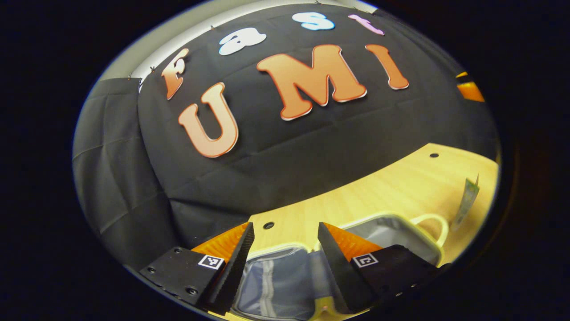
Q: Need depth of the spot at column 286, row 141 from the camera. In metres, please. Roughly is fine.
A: 0.56m or so.
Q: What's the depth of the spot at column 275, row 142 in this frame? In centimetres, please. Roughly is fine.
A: Around 56cm.
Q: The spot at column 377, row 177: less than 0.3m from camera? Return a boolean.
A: False
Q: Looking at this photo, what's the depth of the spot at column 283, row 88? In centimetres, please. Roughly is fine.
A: Roughly 47cm from the viewpoint.
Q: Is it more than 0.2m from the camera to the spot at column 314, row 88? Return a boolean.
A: True
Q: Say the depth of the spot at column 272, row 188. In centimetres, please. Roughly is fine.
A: About 65cm from the camera.
